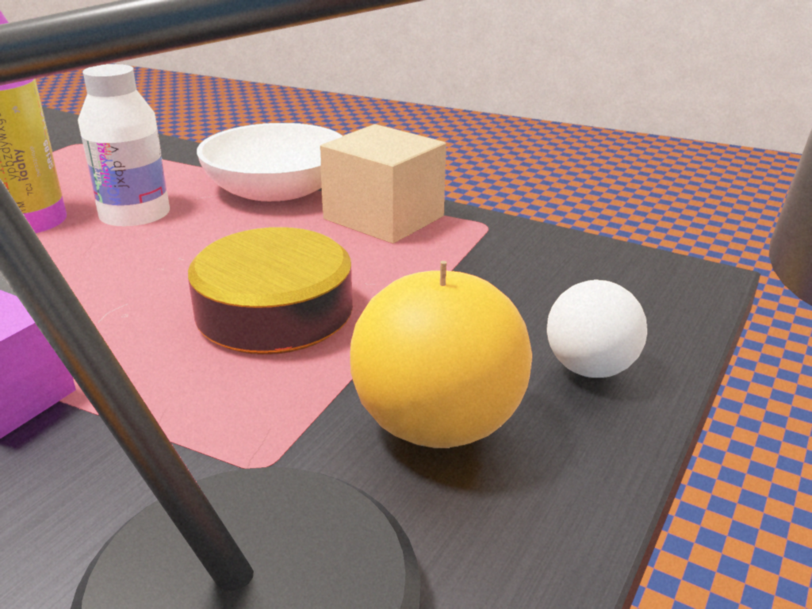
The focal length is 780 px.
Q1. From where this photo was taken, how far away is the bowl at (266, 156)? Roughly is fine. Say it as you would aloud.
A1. Twenty-four inches

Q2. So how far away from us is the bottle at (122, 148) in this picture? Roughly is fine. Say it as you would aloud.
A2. Twenty inches

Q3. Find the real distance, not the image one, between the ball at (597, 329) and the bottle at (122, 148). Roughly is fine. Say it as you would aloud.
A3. Thirteen inches

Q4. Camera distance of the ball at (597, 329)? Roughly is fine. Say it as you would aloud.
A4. Fourteen inches

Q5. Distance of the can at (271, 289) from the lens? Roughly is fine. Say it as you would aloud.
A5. Fifteen inches

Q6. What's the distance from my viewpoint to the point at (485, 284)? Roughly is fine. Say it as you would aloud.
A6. Thirteen inches

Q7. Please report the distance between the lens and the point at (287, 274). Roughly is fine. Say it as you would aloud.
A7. Fifteen inches

